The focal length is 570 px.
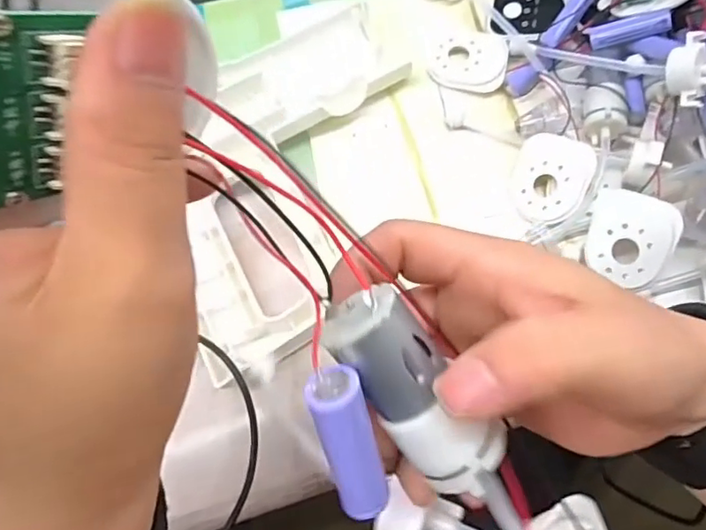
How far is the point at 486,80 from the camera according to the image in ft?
1.247

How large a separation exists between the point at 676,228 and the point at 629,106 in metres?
0.091

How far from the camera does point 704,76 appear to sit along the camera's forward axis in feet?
0.962

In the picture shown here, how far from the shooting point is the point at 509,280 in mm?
160

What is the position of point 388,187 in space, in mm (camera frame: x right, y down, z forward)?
(25, -52, 370)

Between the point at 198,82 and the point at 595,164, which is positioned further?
the point at 595,164

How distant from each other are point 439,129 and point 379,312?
26.2 centimetres

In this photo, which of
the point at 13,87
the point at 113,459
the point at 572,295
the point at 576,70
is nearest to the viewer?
the point at 13,87

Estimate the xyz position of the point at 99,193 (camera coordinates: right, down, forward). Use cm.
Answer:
(-4.3, -1.3, 10.3)

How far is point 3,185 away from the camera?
0.108 meters

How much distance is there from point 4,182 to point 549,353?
0.115 meters

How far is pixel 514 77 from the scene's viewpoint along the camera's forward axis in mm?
380

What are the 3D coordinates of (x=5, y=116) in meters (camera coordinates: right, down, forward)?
(-0.058, -0.026, 0.102)

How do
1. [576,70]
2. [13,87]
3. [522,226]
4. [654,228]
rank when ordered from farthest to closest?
[576,70]
[522,226]
[654,228]
[13,87]

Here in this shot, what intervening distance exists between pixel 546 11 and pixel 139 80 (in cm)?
36.9

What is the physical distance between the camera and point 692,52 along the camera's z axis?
28.5cm

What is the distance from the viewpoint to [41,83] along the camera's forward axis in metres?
0.103

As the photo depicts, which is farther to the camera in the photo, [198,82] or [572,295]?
[572,295]

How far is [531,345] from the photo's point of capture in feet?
0.435

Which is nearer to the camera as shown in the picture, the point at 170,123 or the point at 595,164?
the point at 170,123

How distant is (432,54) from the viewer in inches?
15.40

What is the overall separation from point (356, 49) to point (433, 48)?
0.058 m

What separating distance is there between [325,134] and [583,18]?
0.657 feet
